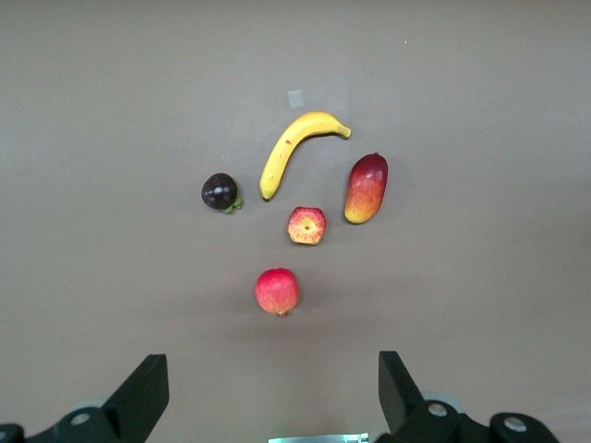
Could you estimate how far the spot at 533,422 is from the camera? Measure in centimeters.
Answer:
9 cm
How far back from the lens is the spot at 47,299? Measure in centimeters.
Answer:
66 cm
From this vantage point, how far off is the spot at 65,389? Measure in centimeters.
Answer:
68 cm
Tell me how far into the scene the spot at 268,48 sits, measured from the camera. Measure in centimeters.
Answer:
62 cm
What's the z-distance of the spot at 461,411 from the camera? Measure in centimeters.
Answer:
69 cm
